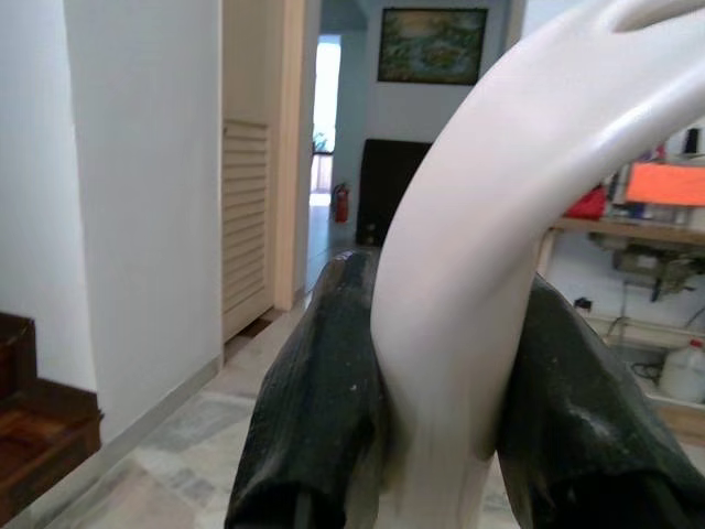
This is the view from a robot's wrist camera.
What distance is there between the spot at <367, 330> and the spot at <353, 301>, in mm? Roughly is fine.
Answer: 6 mm.
From this vantage point, how far off is the spot at <353, 301>, in mm? Roughly is fine.
Answer: 68 mm.
Of the spot at <367, 330> and the spot at <84, 268>, which one is farther from the camera?
Answer: The spot at <84, 268>.
The spot at <510, 337> and the spot at <71, 109>: which is further from the camera?
Answer: The spot at <71, 109>.
which is nearer, the spot at <80, 132> or the spot at <478, 390>
Answer: The spot at <478, 390>.
how far is the spot at <84, 268> from the spot at <478, 390> in real life
(Unit: mm) Roughly is fine.
Answer: 1161 mm.
Estimate, in the real 3D scene, the distance from the spot at <510, 337> to the spot at <80, 132>. (Unit: mm) Roughly is fine.
Answer: 1146 mm.
